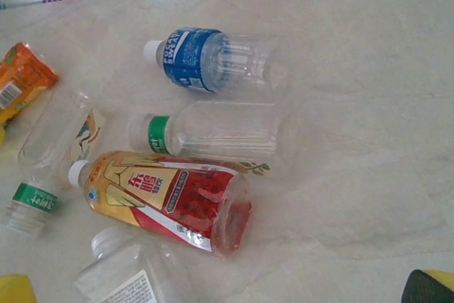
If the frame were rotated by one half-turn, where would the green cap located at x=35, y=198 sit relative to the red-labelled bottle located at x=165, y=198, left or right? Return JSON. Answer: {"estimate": "right"}
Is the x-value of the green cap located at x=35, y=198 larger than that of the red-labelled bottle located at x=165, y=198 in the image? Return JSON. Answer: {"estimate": "no"}
